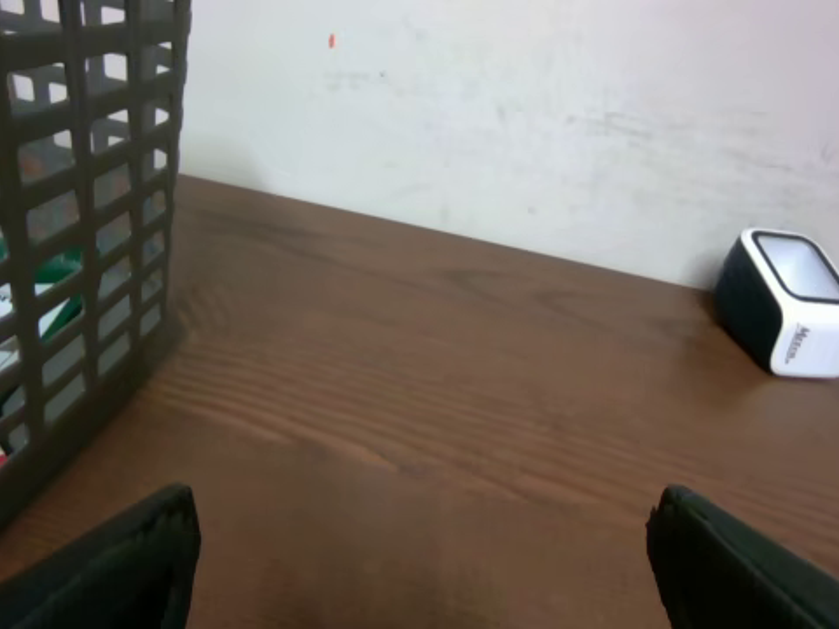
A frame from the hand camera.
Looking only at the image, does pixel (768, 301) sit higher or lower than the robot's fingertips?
higher

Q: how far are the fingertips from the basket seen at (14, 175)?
18.2 centimeters

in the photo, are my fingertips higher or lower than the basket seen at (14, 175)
lower

